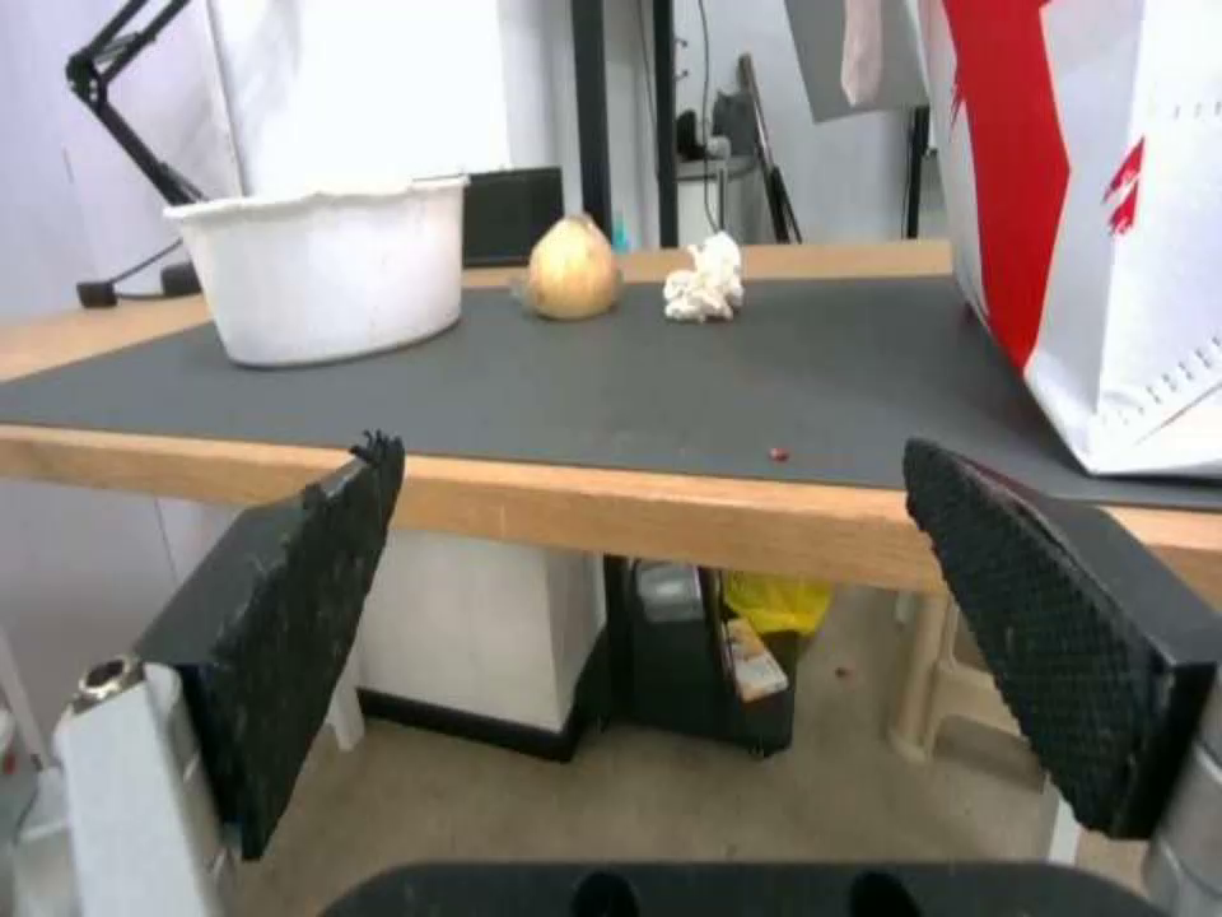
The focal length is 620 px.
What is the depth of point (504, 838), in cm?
111.0
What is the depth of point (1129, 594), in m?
0.08
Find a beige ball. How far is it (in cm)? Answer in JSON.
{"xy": [574, 282], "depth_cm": 51.5}
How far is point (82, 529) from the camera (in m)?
1.16
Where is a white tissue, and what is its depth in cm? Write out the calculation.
Location: (698, 294)
Opposite edges: (666, 279), (740, 275)
Size in the image = √((740 − 666)² + (279 − 275)²) = 74 px
Real size ≈ 6.0 cm
Depth = focal length × real size ÷ size in the image = 620 × 6.0 ÷ 74 = 50.3 cm
